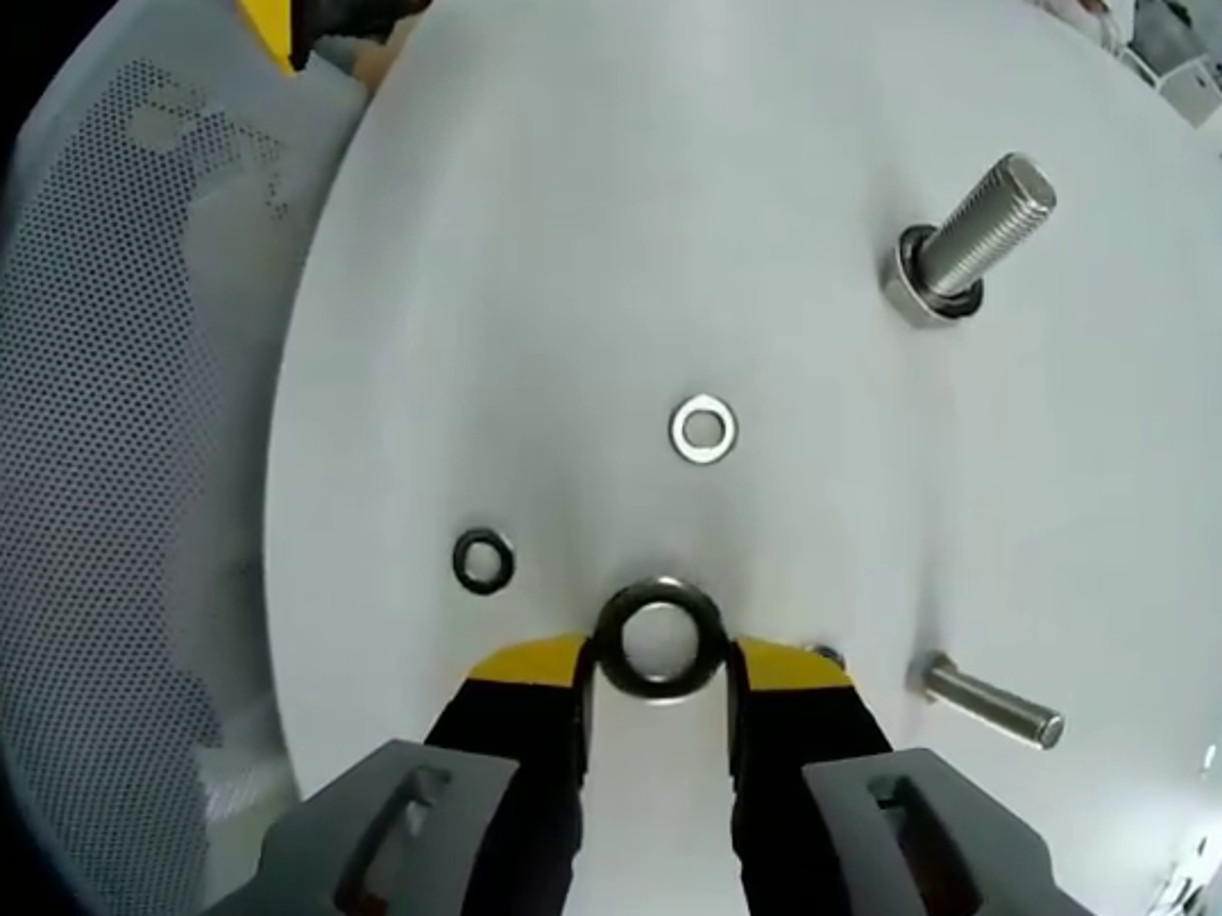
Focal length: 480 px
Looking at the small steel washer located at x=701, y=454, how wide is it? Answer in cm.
1.8 cm

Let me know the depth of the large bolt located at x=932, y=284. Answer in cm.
12.3 cm

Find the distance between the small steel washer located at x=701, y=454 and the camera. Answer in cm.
13.2 cm

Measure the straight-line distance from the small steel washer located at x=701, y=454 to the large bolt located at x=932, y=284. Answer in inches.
3.5 in

